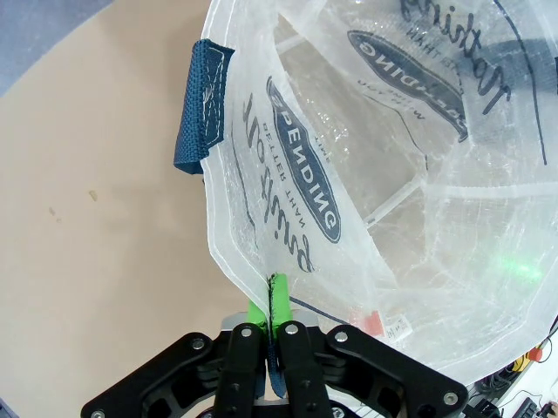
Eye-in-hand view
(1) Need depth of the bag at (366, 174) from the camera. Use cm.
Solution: Roughly 36.1 cm
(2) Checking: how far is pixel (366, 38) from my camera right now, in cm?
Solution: Roughly 22.3 cm
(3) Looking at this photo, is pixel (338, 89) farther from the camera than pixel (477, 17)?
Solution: Yep
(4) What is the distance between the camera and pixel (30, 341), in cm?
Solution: Roughly 29.4 cm
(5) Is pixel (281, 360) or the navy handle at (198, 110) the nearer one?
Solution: Pixel (281, 360)
